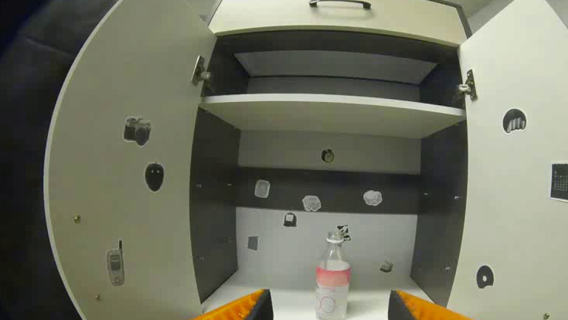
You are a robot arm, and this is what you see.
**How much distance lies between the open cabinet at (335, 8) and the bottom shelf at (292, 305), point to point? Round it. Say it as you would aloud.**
sixty-eight centimetres

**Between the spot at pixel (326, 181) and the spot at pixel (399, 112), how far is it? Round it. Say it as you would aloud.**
twenty-nine centimetres

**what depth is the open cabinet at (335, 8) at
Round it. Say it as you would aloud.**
thirty-eight centimetres

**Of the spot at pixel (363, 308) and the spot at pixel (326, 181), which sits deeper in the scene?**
the spot at pixel (326, 181)

